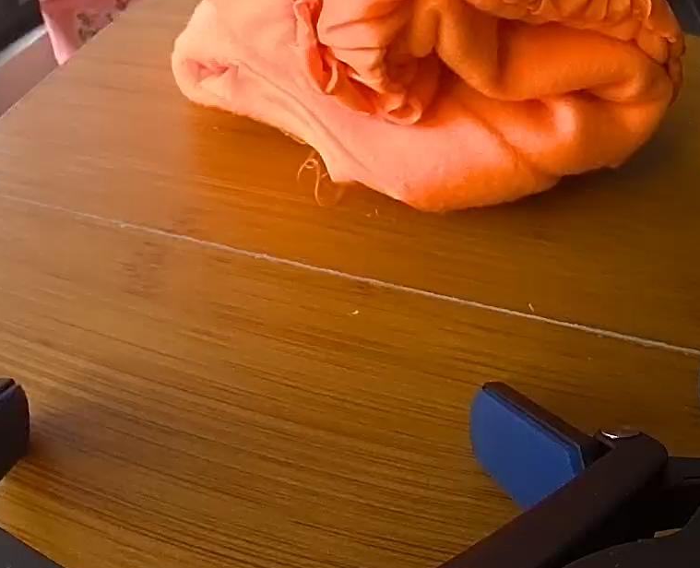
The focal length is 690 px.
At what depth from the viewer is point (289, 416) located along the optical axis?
0.176m

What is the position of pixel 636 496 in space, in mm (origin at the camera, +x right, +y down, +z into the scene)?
(41, 30, 89)

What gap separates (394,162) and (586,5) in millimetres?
78

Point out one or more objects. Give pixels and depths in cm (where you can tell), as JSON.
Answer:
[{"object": "wooden table", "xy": [247, 317], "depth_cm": 19.8}, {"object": "pink bag", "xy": [100, 4]}, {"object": "orange garment", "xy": [413, 4], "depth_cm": 17.4}]

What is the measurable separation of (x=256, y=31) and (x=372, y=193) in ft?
0.246

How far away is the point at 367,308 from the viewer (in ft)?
0.678

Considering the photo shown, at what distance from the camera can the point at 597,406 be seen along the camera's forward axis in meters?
0.189

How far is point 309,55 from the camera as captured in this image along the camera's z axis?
190mm

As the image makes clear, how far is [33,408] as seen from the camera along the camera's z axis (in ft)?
0.541

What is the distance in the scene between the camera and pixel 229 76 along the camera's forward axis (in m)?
0.227

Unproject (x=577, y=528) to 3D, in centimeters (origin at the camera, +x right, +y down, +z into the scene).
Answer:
(2.9, 3.0, 8.0)

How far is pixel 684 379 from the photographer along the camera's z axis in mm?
199

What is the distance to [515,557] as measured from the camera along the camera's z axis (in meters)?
0.074

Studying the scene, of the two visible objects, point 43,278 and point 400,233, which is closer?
point 43,278

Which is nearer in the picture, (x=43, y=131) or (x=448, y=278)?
(x=448, y=278)

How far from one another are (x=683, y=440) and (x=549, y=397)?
0.143 ft

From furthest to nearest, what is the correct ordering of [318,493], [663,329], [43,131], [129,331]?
[43,131]
[663,329]
[129,331]
[318,493]

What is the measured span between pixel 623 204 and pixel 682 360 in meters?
0.078
